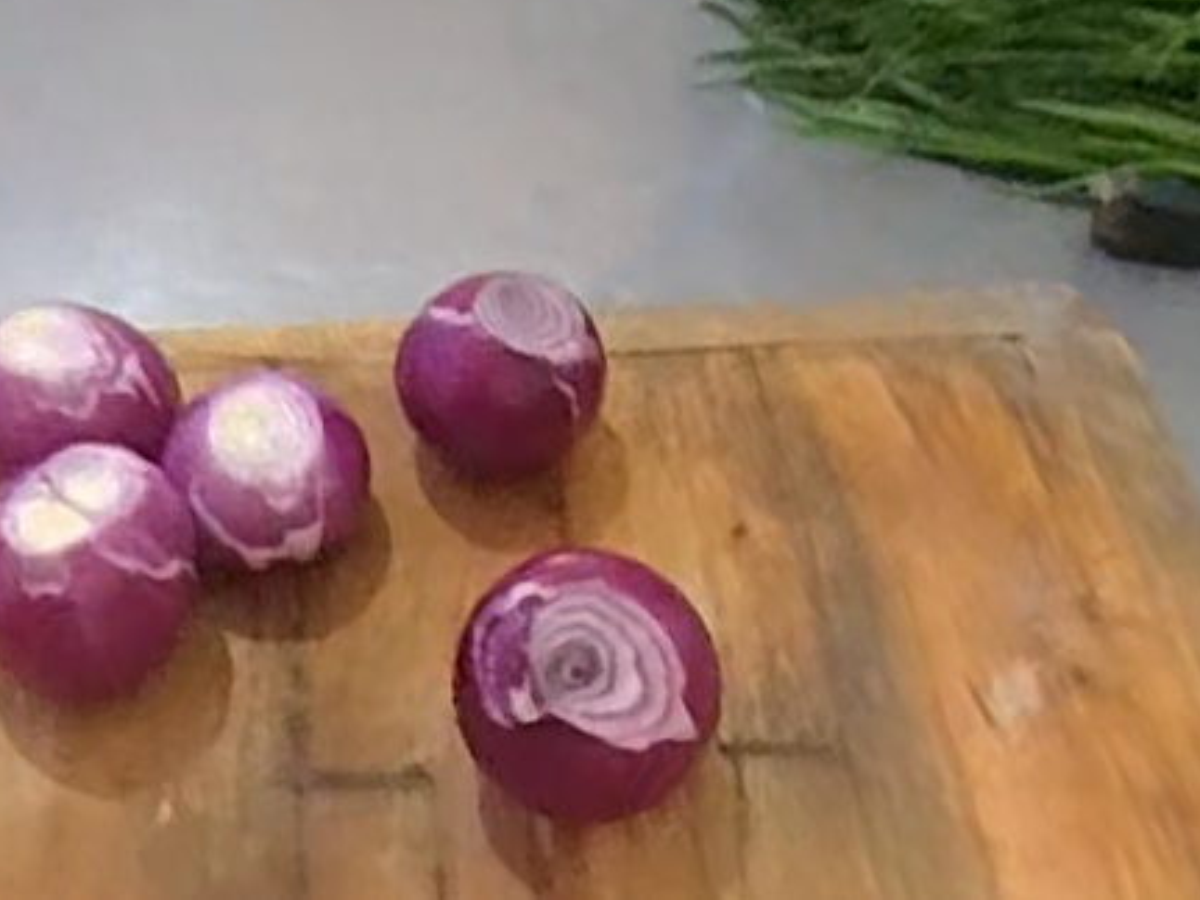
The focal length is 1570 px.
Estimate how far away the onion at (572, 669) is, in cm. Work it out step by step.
Endpoints: (583, 547), (583, 825)
Real size ≈ 10.0 cm
Size in the image = 825 - 547 = 278 px
Distance from the camera = focal length · real size / size in the image = 1570 · 10.0 / 278 = 56.5 cm
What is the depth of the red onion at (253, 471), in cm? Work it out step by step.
Endpoints: (163, 467), (371, 468)
Real size ≈ 8.4 cm
Size in the image = √((371 - 163)² + (468 - 467)²) = 208 px
Distance from the camera = focal length · real size / size in the image = 1570 · 8.4 / 208 = 63.4 cm
